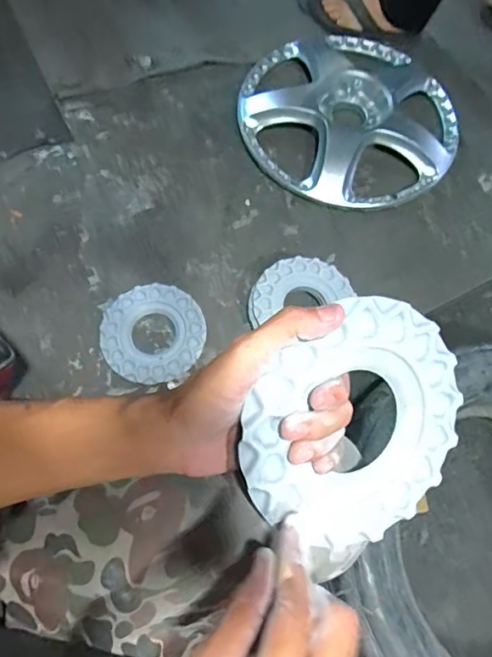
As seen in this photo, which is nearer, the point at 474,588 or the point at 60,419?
the point at 60,419

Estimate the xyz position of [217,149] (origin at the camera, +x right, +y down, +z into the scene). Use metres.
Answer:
(-0.056, -0.350, 0.991)

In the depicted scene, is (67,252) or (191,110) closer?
(67,252)

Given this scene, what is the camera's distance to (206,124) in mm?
1001

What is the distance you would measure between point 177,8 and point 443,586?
1324 mm

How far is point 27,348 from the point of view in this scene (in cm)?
79.8

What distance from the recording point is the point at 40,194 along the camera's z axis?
91.9 cm

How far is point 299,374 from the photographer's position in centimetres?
30.7

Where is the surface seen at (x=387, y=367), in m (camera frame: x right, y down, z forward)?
(0.093, 0.025, 0.334)

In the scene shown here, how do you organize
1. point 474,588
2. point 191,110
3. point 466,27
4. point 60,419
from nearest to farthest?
point 60,419 < point 474,588 < point 191,110 < point 466,27

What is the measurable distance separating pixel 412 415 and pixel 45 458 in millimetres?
244

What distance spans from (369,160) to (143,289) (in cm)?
50.2

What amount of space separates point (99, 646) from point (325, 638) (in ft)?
0.692

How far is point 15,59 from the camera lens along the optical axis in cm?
109.2

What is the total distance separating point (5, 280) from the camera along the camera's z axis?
0.871m

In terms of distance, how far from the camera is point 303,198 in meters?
0.942

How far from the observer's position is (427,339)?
342mm

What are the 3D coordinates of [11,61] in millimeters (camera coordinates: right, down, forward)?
(-504, -574, 1089)

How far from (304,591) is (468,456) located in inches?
23.88

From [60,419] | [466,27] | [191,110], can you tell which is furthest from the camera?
[466,27]

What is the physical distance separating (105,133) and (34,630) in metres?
0.872

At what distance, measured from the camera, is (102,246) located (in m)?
0.893
